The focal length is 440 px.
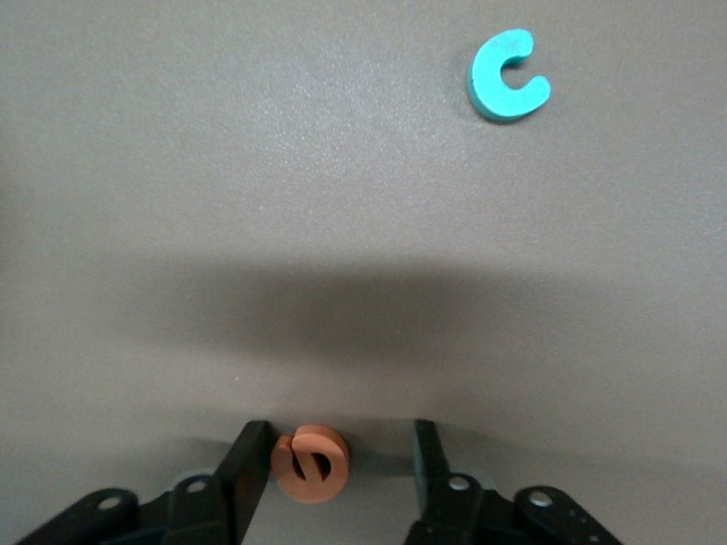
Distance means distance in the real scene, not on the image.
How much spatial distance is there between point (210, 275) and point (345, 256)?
0.045 meters

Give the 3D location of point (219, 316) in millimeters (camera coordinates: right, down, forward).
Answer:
(-49, 13, 147)

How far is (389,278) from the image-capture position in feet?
0.479

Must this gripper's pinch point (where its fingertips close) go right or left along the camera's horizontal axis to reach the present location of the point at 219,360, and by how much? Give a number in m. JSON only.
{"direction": "left", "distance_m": 0.040}

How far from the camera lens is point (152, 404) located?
151mm

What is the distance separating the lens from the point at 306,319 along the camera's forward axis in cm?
14.8

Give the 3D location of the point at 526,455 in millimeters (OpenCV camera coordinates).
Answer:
(56, 63, 154)

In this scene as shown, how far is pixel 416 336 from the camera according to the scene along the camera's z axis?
0.487ft

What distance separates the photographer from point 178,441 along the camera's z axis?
6.02 inches

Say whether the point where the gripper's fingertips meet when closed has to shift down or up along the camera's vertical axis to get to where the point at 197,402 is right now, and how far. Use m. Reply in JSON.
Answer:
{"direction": "up", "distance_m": 0.019}

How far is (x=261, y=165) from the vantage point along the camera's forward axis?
0.141 m

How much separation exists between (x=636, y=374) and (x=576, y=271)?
42mm

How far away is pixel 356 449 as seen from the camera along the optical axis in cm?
15.4

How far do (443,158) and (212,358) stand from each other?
0.333ft

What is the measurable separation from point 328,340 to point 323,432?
0.031 m

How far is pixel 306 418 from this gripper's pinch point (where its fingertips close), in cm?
2.1

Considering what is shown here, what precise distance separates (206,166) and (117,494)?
0.096m

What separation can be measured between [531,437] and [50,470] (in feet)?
0.556

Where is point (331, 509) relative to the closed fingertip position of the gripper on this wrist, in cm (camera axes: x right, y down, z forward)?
(-0.3, 2.1, -0.8)

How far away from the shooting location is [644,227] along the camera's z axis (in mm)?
144

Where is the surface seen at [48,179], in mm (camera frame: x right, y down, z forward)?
(-104, -32, 142)

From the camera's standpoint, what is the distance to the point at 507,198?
143 millimetres
